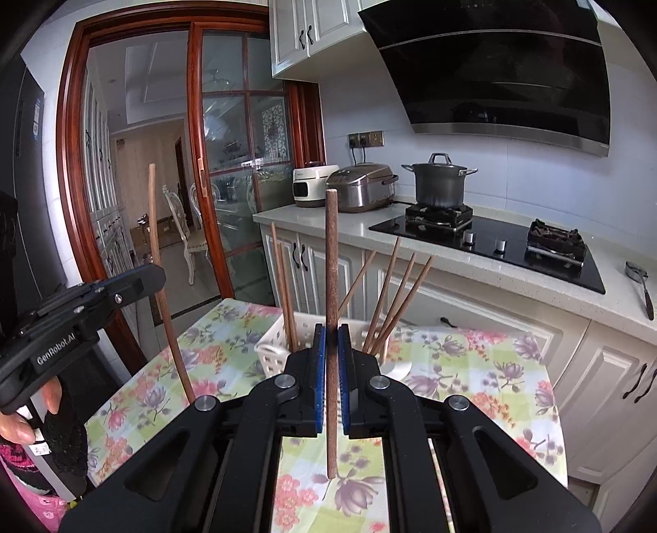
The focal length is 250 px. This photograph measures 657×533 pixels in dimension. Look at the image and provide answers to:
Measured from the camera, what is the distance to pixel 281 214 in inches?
51.30

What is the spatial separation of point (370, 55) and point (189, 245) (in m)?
2.372

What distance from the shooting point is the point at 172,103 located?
3235 mm

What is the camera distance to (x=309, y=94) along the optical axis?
1.420 meters

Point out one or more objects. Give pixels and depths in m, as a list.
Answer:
- white basket (275,352): 0.276 m

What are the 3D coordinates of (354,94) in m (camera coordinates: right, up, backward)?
(0.143, 1.053, -1.243)

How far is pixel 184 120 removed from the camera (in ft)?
12.540

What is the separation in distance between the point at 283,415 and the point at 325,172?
4.363ft

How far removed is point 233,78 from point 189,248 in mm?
1768

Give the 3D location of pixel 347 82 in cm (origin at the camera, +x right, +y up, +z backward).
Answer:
(10.5, 115.8, -123.4)

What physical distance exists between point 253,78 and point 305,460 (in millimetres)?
1817

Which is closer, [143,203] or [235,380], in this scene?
[235,380]

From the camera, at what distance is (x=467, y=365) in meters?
0.396

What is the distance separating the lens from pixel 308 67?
1059mm

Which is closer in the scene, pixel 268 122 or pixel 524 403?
pixel 524 403

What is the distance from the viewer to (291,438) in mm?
306

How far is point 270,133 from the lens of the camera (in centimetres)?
144.7

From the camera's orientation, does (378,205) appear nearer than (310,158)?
Yes
